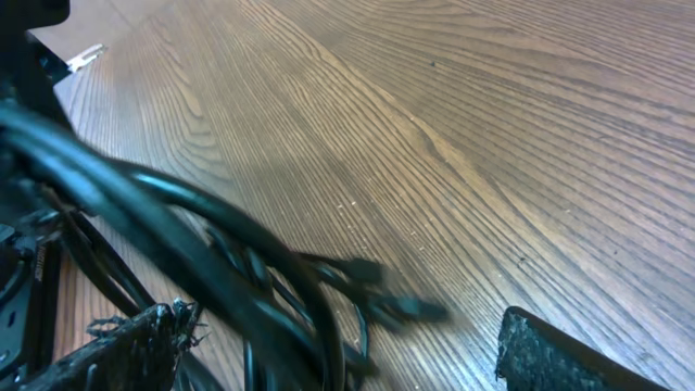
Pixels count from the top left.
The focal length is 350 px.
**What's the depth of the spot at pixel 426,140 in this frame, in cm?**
27.5 cm or so.

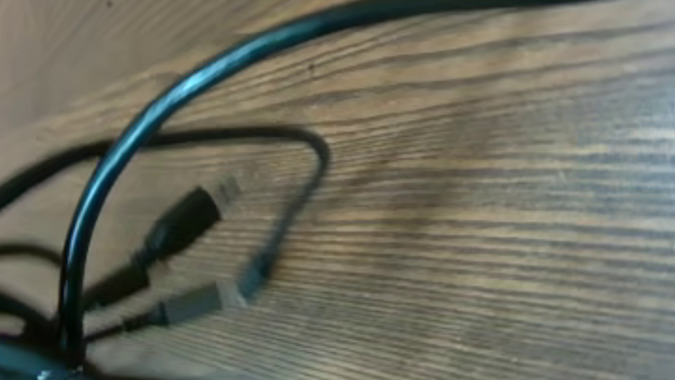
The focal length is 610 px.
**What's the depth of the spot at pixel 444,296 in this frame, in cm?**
20.6 cm or so.

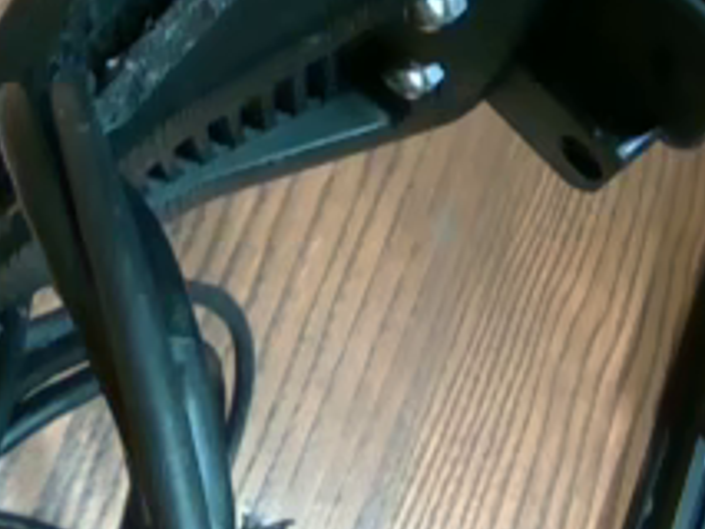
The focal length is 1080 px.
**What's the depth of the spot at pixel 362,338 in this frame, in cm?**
32.5 cm or so.

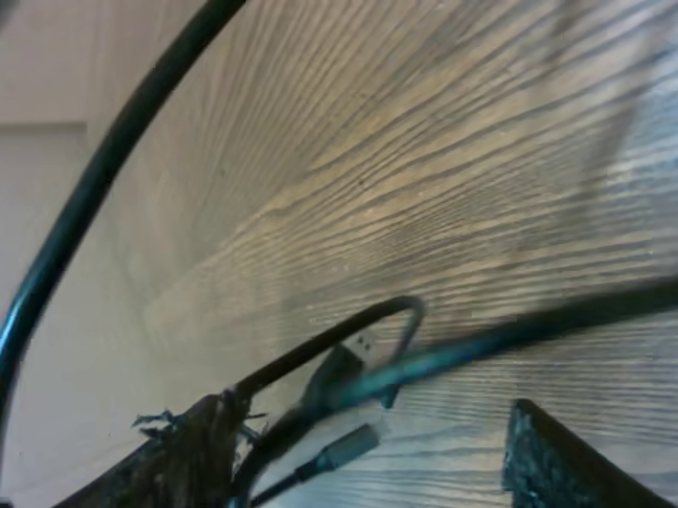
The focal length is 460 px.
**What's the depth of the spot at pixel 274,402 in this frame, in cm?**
44.8 cm or so.

